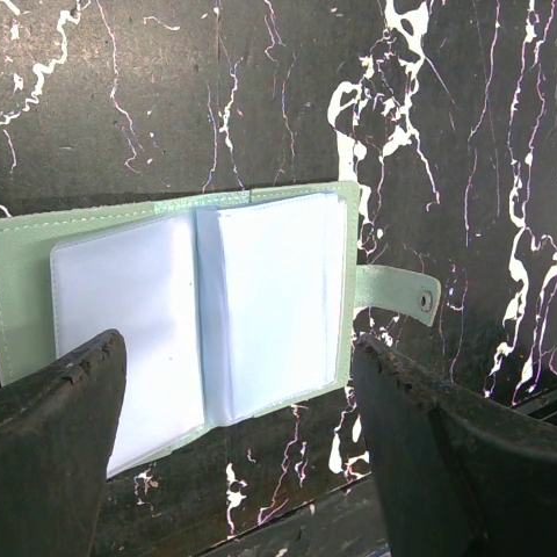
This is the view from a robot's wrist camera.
Q: how far ahead of the gripper tips is the small sage-green wallet-style card holder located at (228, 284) along its axis
Reply in plain English.
A: The small sage-green wallet-style card holder lies ahead of the gripper tips, along the gripper axis, by 2 in.
